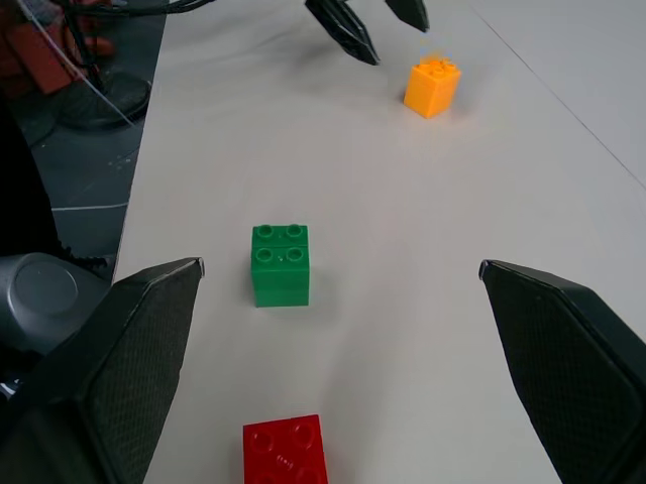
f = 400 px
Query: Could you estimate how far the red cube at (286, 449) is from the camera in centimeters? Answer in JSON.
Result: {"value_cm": 14.6}
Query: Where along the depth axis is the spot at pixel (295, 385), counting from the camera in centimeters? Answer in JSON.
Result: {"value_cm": 19.8}
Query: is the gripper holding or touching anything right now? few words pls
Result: Nothing, jaws are open and empty
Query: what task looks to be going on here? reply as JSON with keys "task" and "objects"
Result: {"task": "picking up or arranging toy blocks on a table", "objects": ["green block", "red block", "orange block"]}
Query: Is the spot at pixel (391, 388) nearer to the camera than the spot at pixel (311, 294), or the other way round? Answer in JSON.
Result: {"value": "spot at pixel (391, 388)"}
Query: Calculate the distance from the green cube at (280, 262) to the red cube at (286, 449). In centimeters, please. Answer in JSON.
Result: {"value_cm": 8.4}
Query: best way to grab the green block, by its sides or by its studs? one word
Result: Sides
